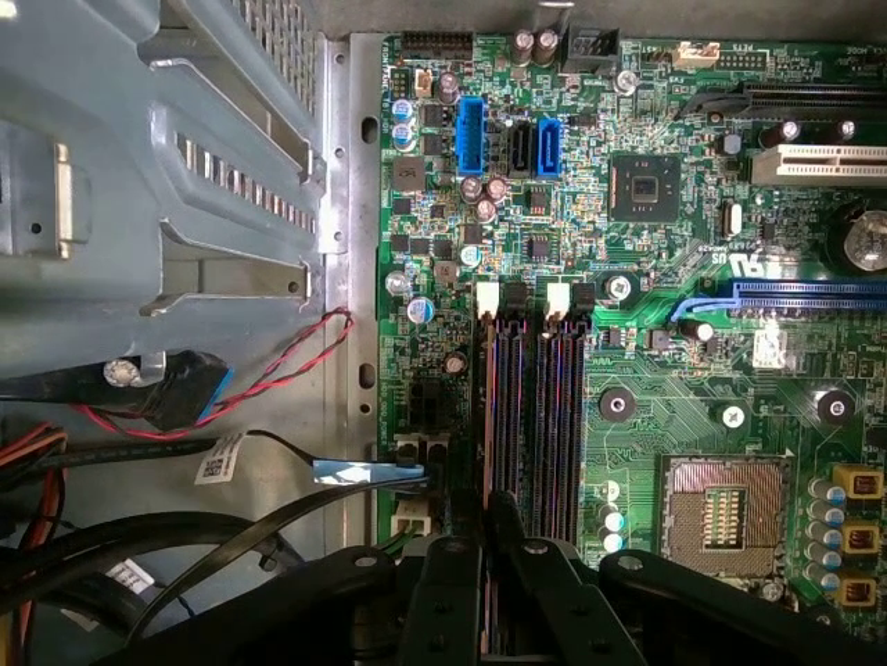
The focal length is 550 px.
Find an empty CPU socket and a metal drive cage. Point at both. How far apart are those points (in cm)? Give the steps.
Empty CPU socket: at (721, 518), depth ≈ 18.5 cm
Metal drive cage: at (168, 208), depth ≈ 7.9 cm
Offset in the image plane ≈ 15.6 cm
Depth offset = 18.5 − 7.9 = 10.6 cm
Distance = √(offset in the image plane² + depth offset²) = √(15.6² + 10.6²) = 18.9 cm
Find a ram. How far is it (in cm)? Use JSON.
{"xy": [488, 403], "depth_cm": 16.5}
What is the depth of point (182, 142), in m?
0.084
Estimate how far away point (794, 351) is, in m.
0.182
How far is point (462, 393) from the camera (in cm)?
18.0
